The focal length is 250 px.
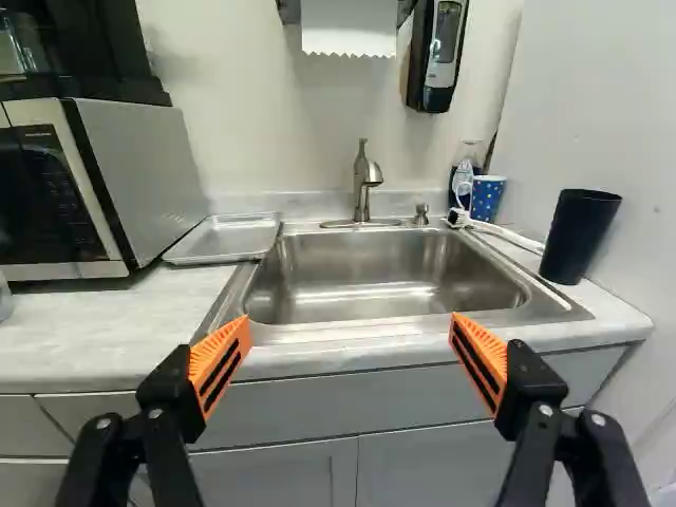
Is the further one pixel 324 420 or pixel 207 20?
pixel 207 20

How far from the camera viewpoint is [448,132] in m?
0.804

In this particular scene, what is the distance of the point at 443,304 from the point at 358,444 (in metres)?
0.451

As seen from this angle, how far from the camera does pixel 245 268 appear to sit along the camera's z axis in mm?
549

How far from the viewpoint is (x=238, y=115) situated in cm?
71.9

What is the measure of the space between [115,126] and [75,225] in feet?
0.607

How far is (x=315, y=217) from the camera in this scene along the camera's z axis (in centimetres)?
85.4

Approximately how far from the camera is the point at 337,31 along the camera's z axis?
51.6 centimetres

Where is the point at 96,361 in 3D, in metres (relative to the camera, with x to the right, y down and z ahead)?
(-0.338, 0.133, 0.331)

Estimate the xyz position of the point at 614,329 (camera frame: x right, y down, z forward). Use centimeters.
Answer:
(41.9, 10.3, 38.6)

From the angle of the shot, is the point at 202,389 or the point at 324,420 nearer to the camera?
the point at 202,389

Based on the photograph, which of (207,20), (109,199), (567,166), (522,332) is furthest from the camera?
(207,20)

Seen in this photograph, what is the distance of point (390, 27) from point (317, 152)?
1.165 ft

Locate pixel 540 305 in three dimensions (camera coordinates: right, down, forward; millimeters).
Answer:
(331, 73, 431)

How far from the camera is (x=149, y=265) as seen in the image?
55.8 centimetres

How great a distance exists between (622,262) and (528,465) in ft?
1.823

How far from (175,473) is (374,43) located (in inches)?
28.08

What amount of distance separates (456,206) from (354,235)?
1.192 feet

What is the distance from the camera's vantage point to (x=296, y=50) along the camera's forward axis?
0.665 meters

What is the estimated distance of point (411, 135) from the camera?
800 mm

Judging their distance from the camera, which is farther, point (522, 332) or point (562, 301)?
point (562, 301)

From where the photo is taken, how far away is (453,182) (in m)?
0.821

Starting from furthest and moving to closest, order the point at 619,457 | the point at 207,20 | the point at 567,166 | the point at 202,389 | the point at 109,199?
the point at 207,20, the point at 567,166, the point at 109,199, the point at 202,389, the point at 619,457
